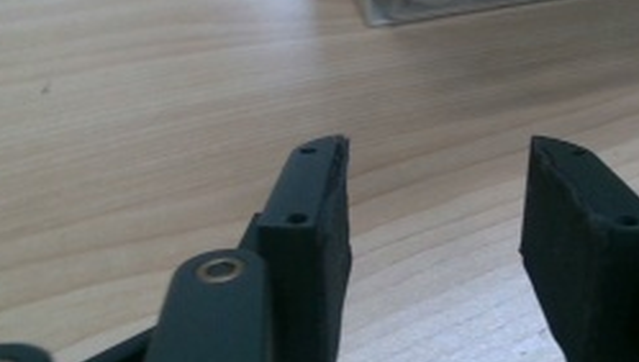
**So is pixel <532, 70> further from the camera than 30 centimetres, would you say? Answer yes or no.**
no

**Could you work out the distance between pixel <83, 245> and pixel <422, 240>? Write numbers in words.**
eleven centimetres

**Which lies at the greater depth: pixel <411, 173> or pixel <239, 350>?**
pixel <411, 173>

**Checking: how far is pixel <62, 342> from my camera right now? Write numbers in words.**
seventeen centimetres

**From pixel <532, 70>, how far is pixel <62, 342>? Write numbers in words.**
twenty centimetres

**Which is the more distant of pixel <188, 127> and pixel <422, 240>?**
pixel <188, 127>

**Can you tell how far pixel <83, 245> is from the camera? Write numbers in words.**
nineteen centimetres

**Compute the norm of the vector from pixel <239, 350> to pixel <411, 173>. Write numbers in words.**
fourteen centimetres

